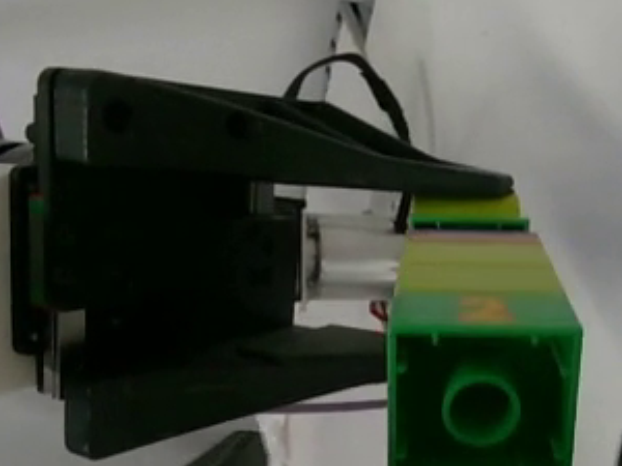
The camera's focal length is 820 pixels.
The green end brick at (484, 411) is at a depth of 12.3cm.
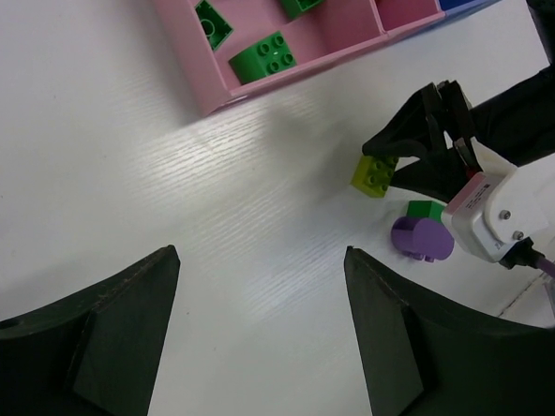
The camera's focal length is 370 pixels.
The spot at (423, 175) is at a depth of 34.0cm.
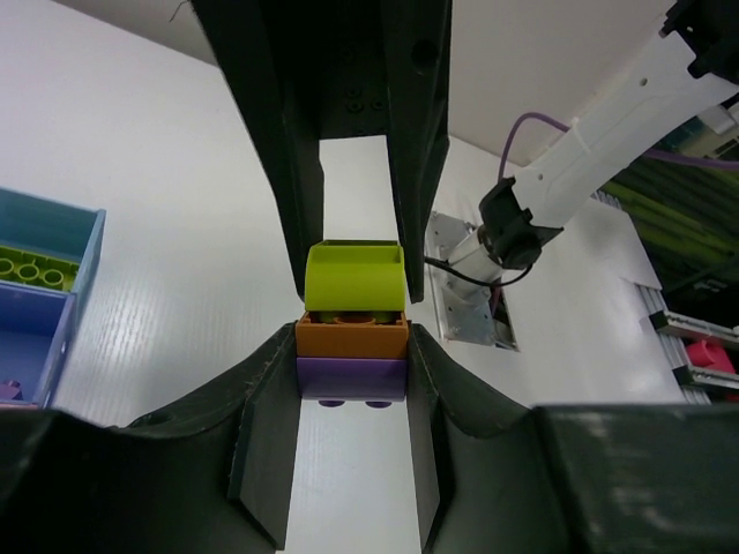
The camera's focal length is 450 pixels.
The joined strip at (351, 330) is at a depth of 12.8cm.
